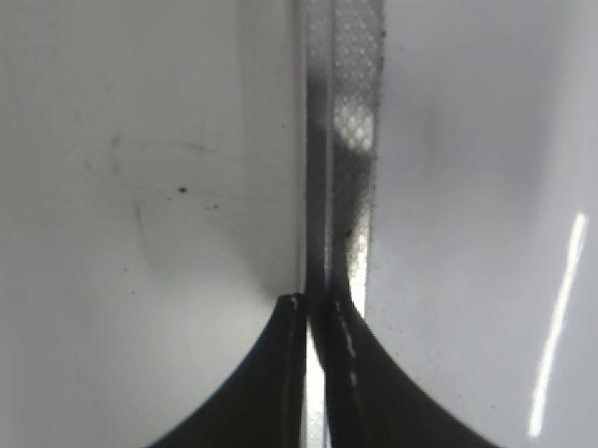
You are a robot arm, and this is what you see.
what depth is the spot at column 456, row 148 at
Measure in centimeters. Roughly 11.1 cm
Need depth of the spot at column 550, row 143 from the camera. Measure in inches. Roughly 4.4 in
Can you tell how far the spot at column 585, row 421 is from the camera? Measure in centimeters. Roughly 14.7 cm
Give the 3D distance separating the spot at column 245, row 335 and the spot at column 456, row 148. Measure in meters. Roughly 0.077 m
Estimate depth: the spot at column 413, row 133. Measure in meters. Roughly 0.109 m
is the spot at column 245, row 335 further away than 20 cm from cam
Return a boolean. False
